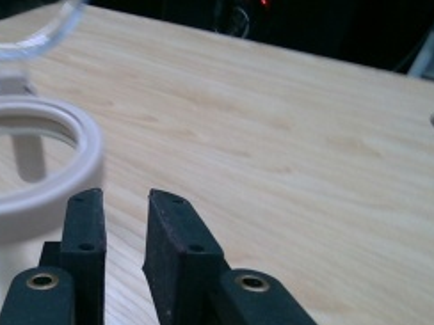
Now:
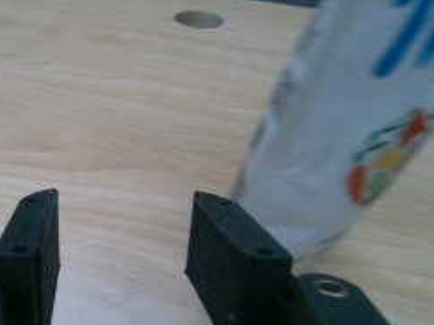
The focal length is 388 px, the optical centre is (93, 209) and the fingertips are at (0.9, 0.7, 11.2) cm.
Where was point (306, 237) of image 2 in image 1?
out of view
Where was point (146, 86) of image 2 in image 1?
[424, 227]
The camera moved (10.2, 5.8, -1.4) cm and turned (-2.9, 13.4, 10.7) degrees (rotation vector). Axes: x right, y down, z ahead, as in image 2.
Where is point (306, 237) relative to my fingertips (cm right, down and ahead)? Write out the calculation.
Same point in image 1: out of view, so can't triangulate
Depth ≈ 13.6 cm
Right of the camera = (x − centre x) × depth / focal length = (306 − 93) × 13.6 / 388 = 7.5 cm
Down from the camera = (y − centre y) × depth / focal length = (237 − 209) × 13.6 / 388 = 1.0 cm
From the fingertips = (right, down, depth) − fingertips = (7.5, 1.0, 13.6) − (0.9, 0.7, 11.2) = (6.6, 0.3, 2.4) cm
Is that point where the fingertips would close? no
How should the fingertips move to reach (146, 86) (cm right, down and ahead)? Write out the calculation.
Same point in image 1: (424, 227)
Lens distortion: small
Corrected for the turn = (424, 227) rotated by (2.9, -13.4, -10.7) degrees = (289, 161)
Shift in x = 289 − 146 = 143 px
Pixels from centre = 289 − 93 = 196 px
Depth = (focal length × move right − pixels from centre × move ahead) / shift = (388 × 10.2 − 196 × (-1.4)) / 143 = (3957.6 − (-274.4)) / 143 = 4232 / 143 = 29.6 cm
Right of the camera = (x − centre x) × depth / focal length = (146 − 93) × 29.6 / 388 = 4.0 cm
Down from the camera = (y − centre y) × depth / focal length = (86 − 209) × 29.6 / 388 = -9.4 cm
From the fingertips = (right, down, depth) − fingertips = (4.0, -9.4, 29.6) − (0.9, 0.7, 11.2) = (3.1, -10.1, 18.4) cm
Is that point where the fingertips would close? no
